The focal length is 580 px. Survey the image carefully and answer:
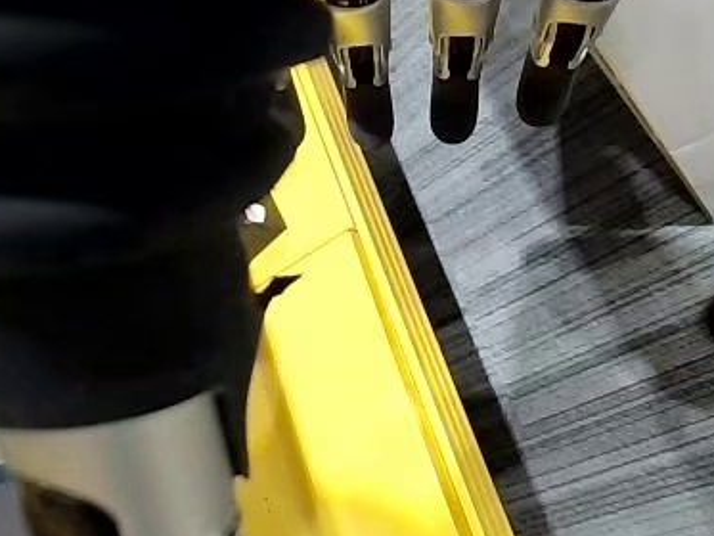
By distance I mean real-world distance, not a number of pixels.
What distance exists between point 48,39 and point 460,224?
2.043 feet

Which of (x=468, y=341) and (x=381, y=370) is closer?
(x=381, y=370)

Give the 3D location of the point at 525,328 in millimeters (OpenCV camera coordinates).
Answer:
(181, 64, 612)

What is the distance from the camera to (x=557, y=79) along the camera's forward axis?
13.8 centimetres

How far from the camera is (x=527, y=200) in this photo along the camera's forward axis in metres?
0.60

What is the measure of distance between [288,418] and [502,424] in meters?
0.24

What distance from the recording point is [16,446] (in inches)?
2.82

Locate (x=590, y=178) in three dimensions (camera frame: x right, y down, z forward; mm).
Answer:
(234, -90, 555)

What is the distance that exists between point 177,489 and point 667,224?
545 millimetres

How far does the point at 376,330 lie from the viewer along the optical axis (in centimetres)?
49.4

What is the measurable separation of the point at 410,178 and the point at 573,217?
0.21 m

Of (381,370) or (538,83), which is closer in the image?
(538,83)

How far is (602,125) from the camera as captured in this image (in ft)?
1.78

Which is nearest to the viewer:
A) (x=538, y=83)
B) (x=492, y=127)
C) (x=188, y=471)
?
(x=188, y=471)

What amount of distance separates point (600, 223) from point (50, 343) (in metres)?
0.56

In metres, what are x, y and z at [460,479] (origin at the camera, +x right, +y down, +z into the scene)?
(0.083, 0.167, 0.467)

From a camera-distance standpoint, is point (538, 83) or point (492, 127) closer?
point (538, 83)

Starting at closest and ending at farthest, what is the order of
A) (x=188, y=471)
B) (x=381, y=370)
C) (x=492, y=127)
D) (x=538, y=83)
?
(x=188, y=471) < (x=538, y=83) < (x=381, y=370) < (x=492, y=127)

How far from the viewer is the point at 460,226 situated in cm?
65.1

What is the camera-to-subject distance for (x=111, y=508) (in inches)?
2.99

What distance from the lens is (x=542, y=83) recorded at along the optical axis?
0.464 feet

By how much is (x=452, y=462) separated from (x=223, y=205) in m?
0.45

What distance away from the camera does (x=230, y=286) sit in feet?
0.23
